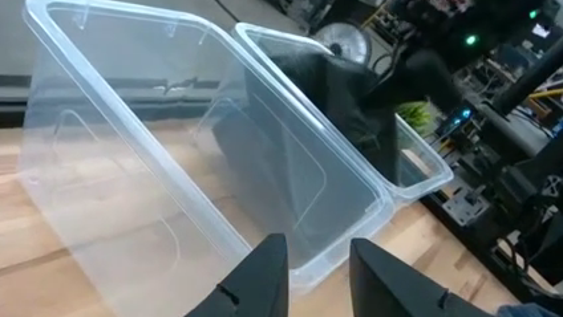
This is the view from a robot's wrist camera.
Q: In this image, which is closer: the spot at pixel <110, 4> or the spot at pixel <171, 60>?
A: The spot at pixel <110, 4>.
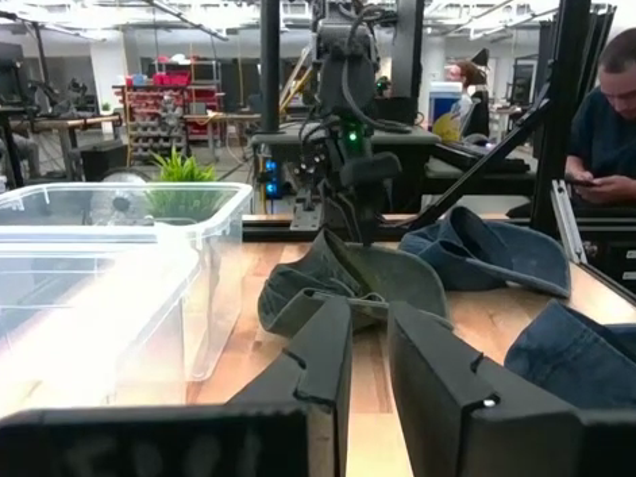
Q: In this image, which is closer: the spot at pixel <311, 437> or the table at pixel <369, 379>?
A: The spot at pixel <311, 437>.
